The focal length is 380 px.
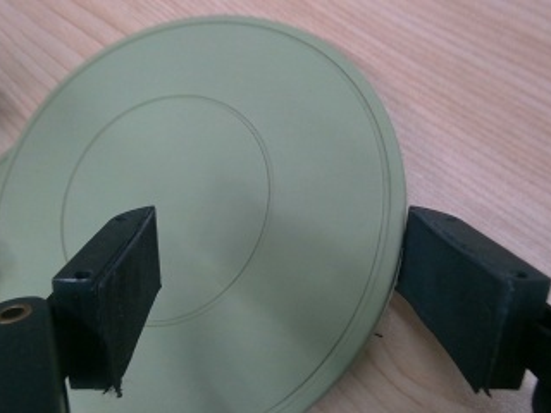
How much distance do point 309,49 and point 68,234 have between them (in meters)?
0.106

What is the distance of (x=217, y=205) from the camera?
0.371ft

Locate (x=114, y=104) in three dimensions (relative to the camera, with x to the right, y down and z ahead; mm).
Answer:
(-63, -40, 142)

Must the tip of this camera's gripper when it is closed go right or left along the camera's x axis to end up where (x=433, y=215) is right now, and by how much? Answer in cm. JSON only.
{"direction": "right", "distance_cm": 3.6}

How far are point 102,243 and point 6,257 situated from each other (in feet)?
0.310

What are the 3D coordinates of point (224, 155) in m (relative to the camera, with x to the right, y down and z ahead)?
(-0.016, -0.016, 0.118)

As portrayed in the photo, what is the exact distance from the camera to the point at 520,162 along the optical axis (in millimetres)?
121

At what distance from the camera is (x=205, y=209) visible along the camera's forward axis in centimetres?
11.4

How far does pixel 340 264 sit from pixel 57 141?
0.121 meters

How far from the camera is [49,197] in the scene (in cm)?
13.8

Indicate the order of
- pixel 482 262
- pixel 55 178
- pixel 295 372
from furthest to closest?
pixel 55 178, pixel 295 372, pixel 482 262

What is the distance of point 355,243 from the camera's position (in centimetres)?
10.1

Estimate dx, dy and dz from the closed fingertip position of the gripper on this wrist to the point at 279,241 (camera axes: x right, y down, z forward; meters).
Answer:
(0.000, 0.005, 0.007)

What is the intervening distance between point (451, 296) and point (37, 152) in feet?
0.517

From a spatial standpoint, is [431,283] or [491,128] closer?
[431,283]

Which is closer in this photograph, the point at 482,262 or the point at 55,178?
the point at 482,262

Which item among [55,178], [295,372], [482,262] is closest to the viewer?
[482,262]

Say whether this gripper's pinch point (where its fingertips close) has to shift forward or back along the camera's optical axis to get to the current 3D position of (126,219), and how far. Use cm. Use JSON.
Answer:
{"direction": "back", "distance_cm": 2.8}

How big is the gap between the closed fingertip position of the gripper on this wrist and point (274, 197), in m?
0.015

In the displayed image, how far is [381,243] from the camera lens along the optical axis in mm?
95

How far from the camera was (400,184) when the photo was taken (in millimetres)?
99

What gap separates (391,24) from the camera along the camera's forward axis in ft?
0.470

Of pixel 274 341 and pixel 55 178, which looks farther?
pixel 55 178

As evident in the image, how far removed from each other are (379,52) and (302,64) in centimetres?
3.8

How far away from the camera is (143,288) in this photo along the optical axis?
82mm

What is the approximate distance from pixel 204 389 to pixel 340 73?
0.107 meters

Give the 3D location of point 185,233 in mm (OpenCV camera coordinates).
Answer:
(-28, 8, 114)
